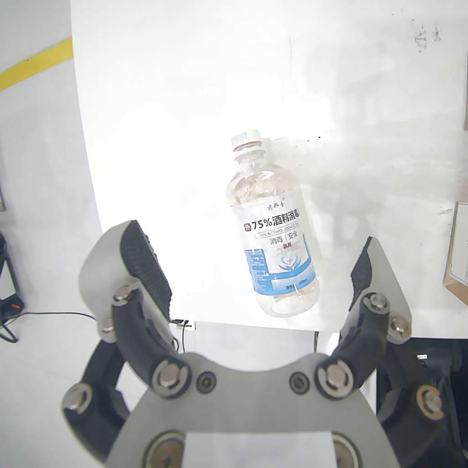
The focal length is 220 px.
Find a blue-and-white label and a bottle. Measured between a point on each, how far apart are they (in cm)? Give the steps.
Blue-and-white label: at (274, 228), depth ≈ 18.8 cm
Bottle: at (265, 198), depth ≈ 18.6 cm
Difference in the image plane ≈ 2.7 cm
Depth difference = 18.8 − 18.6 = 0.2 cm
Total distance = √(difference in the image plane² + depth difference²) = √(2.7² + 0.2²) = 2.7 cm
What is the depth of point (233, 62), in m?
0.226
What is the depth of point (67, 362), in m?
1.359
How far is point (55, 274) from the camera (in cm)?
120.5
